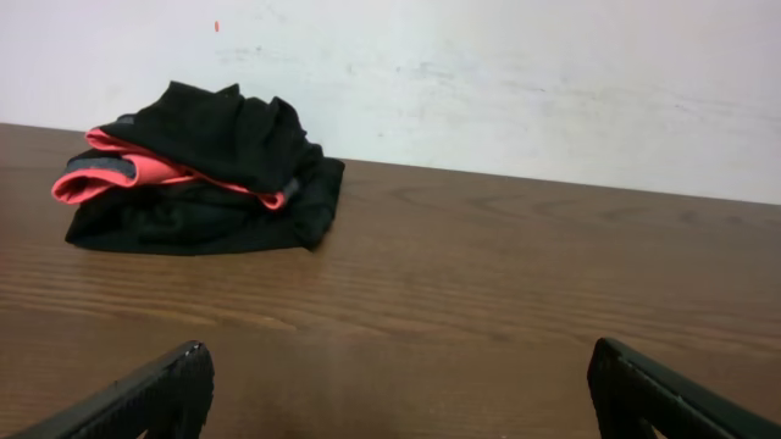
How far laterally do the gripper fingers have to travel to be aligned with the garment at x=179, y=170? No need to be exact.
Left 7 inches
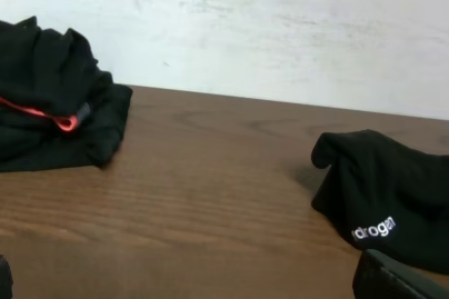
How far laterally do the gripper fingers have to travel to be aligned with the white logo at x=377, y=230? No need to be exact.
Right 7 inches
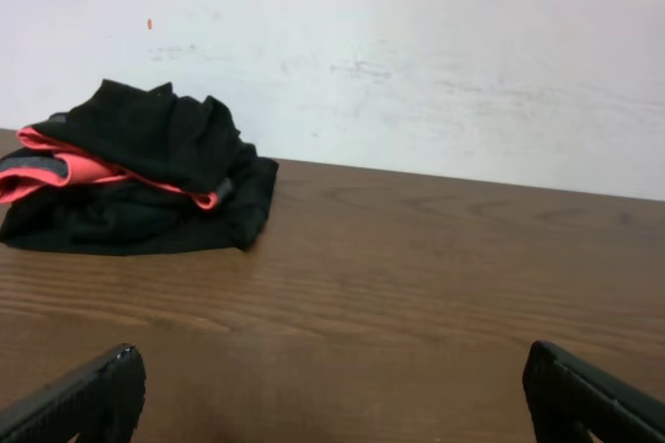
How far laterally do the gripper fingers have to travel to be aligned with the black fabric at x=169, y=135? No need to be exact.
Left 6 inches
